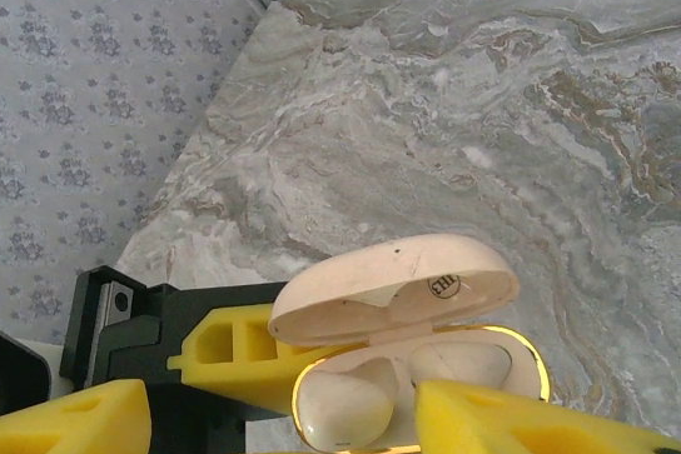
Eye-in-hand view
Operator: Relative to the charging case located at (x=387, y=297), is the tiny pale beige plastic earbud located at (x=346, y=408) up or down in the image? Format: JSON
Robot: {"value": "down"}
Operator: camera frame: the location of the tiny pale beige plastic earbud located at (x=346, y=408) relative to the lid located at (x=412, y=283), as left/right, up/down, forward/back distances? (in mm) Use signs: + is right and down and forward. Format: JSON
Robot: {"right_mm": -13, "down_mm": 26, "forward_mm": 0}
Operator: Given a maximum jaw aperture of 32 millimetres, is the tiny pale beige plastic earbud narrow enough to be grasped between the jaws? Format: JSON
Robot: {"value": true}
